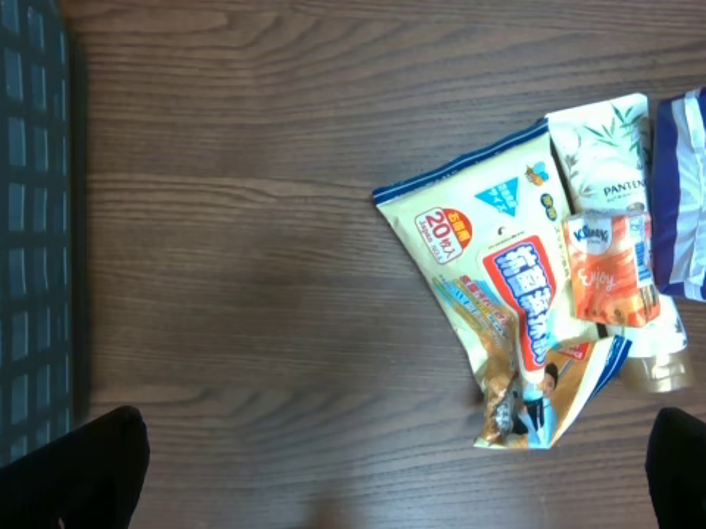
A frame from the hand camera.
**Which has the lower depth value, the spot at (247, 135) or the spot at (543, 221)?**
The spot at (543, 221) is closer.

**What is the depth value of the spot at (311, 193) in centimetres?**
36.4 centimeters from the camera.

**Range to the spot at (266, 137) in centimetres?**
That's 36.4 centimeters.

**camera to the spot at (380, 393) distance pls
(Unit: centimetres)**
Close to 37.0 centimeters.

**How far off is the spot at (344, 81) from whoever took this picture in centimetres?**
Roughly 35.9 centimeters from the viewpoint.

**Depth of the spot at (227, 259) from the viewer in centimetres?**
37.0 centimeters or so.

**How far is the spot at (344, 81) away from the spot at (543, 221) in centimetres?**
Estimated: 17.8 centimeters.

**how far away is the spot at (227, 259) from the spot at (247, 135)
(Unit: centimetres)**
Straight line: 9.4 centimeters.

